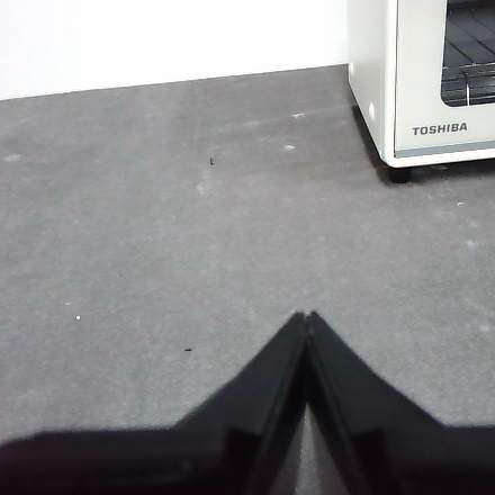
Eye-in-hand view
* **the cream-white oven L/R:** Right
* **the cream-white oven distance from lens:** 0.34 meters
